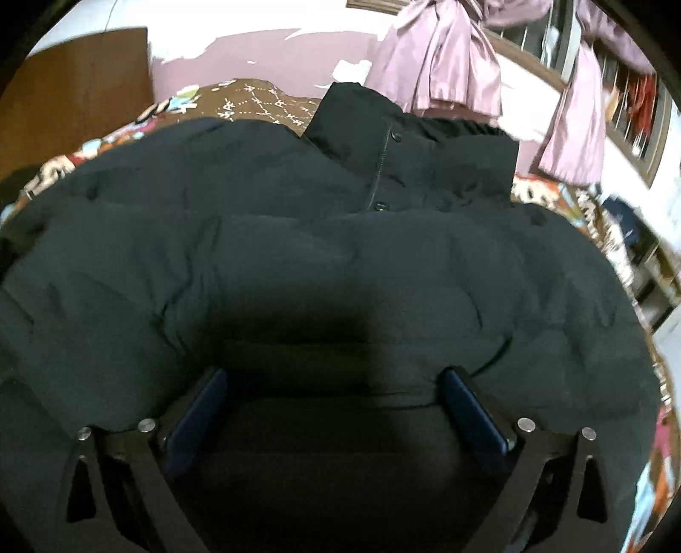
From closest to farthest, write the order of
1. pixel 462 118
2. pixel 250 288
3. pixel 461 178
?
pixel 250 288 < pixel 461 178 < pixel 462 118

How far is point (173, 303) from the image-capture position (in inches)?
4.02

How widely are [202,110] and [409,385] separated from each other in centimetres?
70.3

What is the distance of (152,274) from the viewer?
0.333 feet

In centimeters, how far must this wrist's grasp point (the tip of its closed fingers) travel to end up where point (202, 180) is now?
15.9

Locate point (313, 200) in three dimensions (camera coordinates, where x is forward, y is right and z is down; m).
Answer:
(0.174, -0.015, -0.067)

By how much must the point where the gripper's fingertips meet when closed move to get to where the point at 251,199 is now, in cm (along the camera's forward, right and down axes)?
(2.9, -5.7, -10.0)

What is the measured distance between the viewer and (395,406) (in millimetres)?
99

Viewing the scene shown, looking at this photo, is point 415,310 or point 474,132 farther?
point 474,132

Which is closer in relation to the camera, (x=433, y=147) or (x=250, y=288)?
(x=250, y=288)

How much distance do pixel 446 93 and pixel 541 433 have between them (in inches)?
37.35

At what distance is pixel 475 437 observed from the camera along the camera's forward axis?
0.072 meters

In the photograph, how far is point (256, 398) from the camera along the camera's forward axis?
100mm

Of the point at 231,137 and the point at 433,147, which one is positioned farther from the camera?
the point at 433,147

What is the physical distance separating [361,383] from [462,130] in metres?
0.314

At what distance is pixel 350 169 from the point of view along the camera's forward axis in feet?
0.733

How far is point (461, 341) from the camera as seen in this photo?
10.8 cm

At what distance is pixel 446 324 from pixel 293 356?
6.7 cm

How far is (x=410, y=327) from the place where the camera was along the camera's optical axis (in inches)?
4.18

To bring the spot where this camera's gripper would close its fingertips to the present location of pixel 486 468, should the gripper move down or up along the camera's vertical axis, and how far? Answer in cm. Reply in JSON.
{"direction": "down", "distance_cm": 1.8}

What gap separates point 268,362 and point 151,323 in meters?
0.058

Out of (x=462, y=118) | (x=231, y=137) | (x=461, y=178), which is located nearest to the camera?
(x=231, y=137)

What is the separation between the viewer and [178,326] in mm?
100

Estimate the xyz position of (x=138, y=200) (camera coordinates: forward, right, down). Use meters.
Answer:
(0.134, -0.137, -0.066)

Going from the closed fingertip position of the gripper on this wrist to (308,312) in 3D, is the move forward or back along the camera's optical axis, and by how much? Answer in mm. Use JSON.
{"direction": "back", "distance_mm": 25}

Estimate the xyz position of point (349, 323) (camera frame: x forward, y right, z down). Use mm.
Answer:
(105, 5, 11)

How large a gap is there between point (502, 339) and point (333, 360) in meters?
0.088
